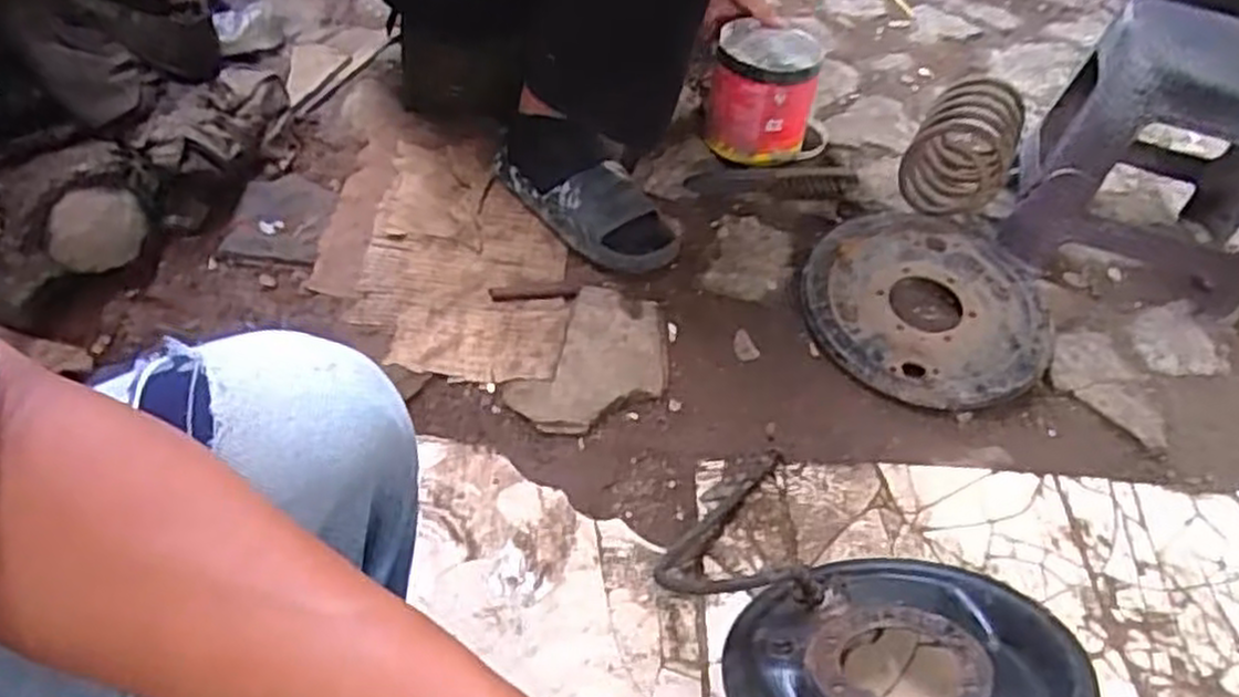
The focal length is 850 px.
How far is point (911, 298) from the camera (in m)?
1.041
